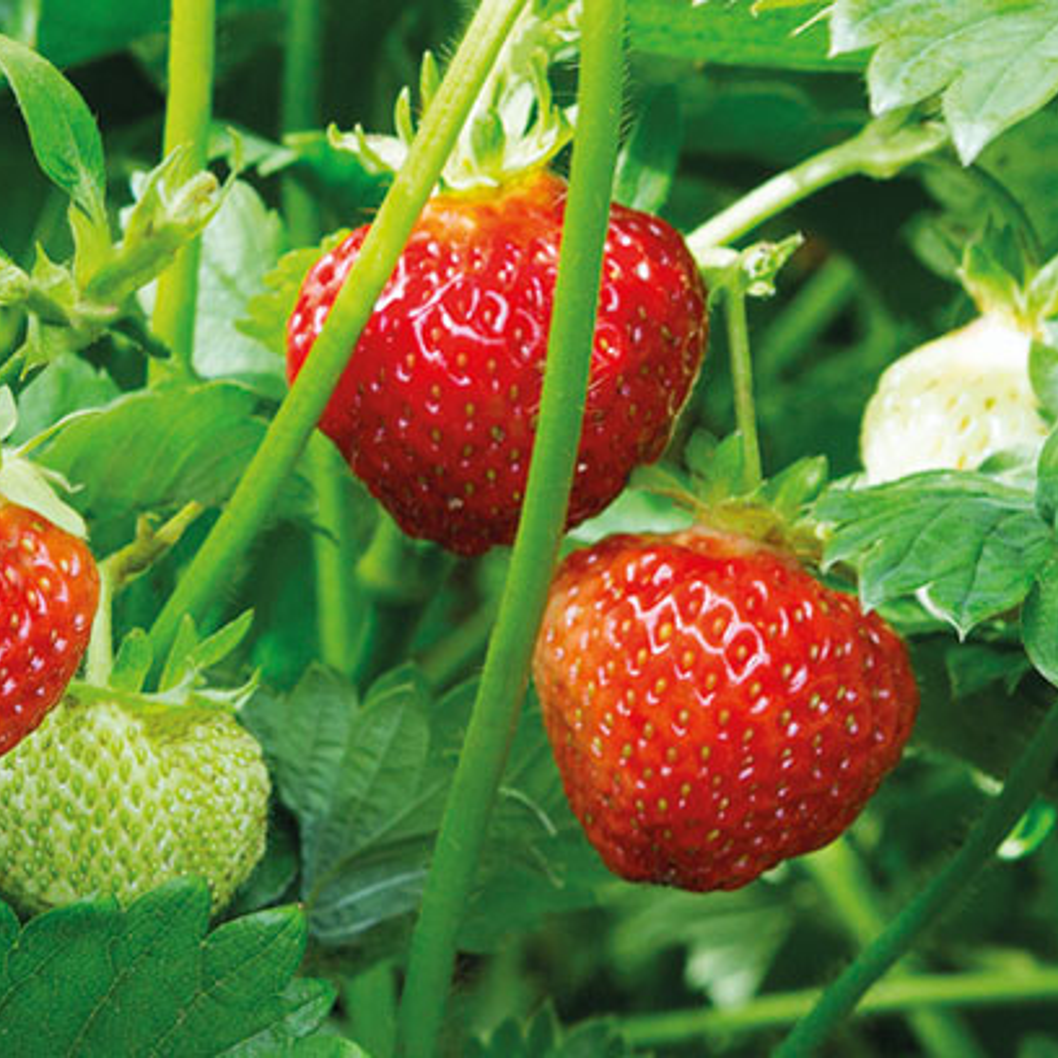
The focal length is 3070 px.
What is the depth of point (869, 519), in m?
0.267
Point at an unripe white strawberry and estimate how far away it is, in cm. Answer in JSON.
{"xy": [120, 805], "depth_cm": 25.9}
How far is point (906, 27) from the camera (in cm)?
24.7
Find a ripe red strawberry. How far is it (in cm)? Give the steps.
Pixel: (491, 359)
Edges: (325, 431), (698, 276)
Span in pixels = √((698 − 325)² + (431 − 276)²) = 404 px
Physical span ≈ 3.6 cm
Depth = focal length × physical span ÷ span in pixels = 3070 × 3.6 ÷ 404 = 27.4 cm
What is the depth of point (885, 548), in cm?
26.3
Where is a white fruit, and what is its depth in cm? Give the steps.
Pixel: (952, 403)
Edges: (862, 457), (1030, 351)
Span in pixels = √((1030 − 862)² + (457 − 351)²) = 199 px
Physical span ≈ 1.9 cm
Depth = focal length × physical span ÷ span in pixels = 3070 × 1.9 ÷ 199 = 29.3 cm
